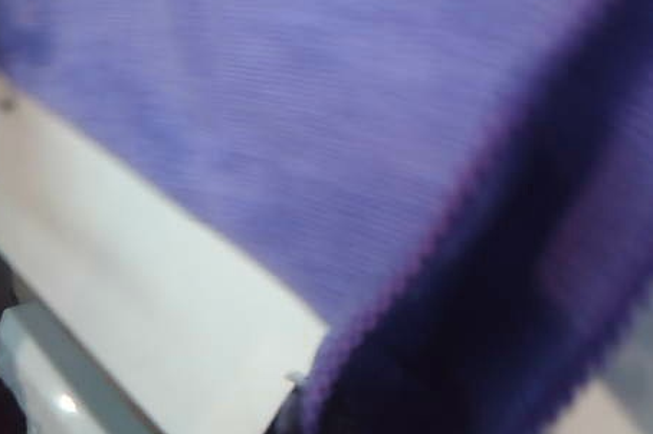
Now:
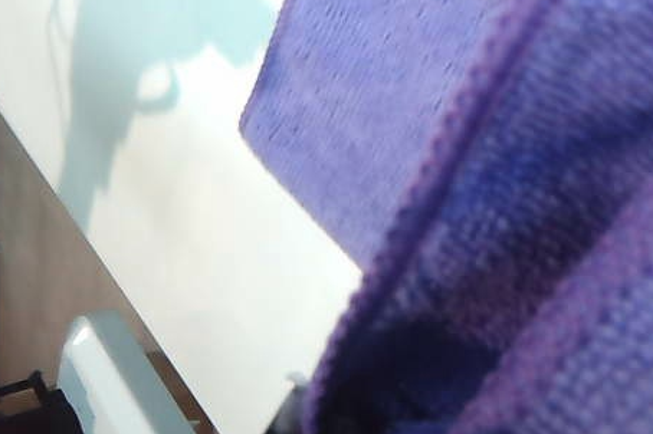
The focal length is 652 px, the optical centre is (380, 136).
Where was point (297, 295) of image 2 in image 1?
[76, 186]
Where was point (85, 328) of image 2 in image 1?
[10, 319]
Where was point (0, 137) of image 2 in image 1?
hidden
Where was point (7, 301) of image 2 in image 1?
hidden
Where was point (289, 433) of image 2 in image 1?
on the gripper
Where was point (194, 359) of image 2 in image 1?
[51, 285]
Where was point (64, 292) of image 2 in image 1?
hidden
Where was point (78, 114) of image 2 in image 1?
out of view
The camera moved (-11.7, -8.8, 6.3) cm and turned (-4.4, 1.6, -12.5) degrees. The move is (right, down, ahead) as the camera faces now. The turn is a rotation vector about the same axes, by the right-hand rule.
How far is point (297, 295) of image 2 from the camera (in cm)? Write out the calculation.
Match in image 1: (76, 186)
Lens distortion: small
With the camera's turn undone = (76, 186) rotated by (4.4, -1.6, 12.5) degrees = (55, 67)
Parallax in x = 55 - 297 = -242 px
Pixels from centre = 55 - 380 = -325 px
Depth = (focal length * move right - pixels from centre * move ahead) / parallax = (652 * (-11.7) - (-325) * 6.3) / (-242) = (-7628.4 - (-2047.5)) / (-242) = -5580.9 / (-242) = 23.1 cm
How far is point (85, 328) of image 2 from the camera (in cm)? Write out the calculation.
Match in image 1: (10, 319)
Lens distortion: small
With the camera's turn undone = (10, 319) rotated by (4.4, -1.6, 12.5) degrees = (-35, 183)
Parallax in y = 183 - 328 = -145 px
Pixels from centre = 183 - 136 = 47 px
Depth = (focal length * move down - pixels from centre * move ahead) / parallax = (652 * (-8.8) - 47 * 6.3) / (-145) = (-5737.6 - 296.1) / (-145) = -6033.7 / (-145) = 41.6 cm
